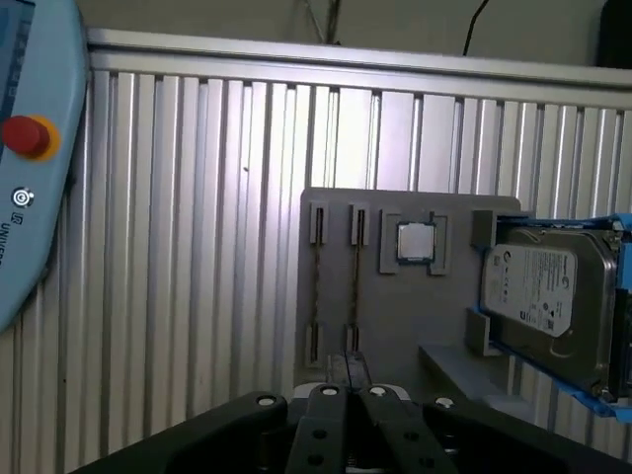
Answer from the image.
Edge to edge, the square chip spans 3.3 centimeters.
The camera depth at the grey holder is 36.3 centimeters.
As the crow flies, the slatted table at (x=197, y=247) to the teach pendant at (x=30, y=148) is 15.0 centimeters.
